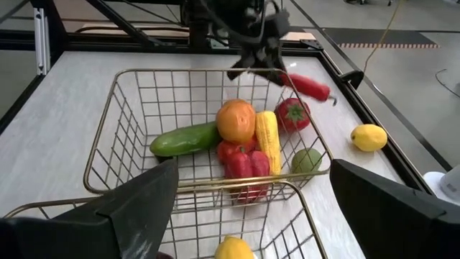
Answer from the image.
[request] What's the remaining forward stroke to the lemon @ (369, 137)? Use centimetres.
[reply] 31.2
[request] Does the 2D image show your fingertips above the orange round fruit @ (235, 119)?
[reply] No.
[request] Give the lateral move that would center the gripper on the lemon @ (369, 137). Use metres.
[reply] right by 0.247
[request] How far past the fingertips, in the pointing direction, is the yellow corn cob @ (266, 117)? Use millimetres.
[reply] 278
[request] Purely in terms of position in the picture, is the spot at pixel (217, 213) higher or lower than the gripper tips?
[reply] Lower.
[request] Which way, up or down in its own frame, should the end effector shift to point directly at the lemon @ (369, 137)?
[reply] down
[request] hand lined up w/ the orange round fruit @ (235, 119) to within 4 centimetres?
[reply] No.
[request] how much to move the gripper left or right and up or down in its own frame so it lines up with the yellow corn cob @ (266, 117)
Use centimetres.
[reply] right by 4.4 / down by 6.1
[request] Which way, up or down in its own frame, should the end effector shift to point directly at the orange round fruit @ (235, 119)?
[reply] down
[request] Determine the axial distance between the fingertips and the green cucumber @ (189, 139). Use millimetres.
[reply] 262
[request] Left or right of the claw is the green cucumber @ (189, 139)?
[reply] left
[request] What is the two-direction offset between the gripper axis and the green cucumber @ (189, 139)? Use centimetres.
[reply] left by 8.4 / down by 9.5
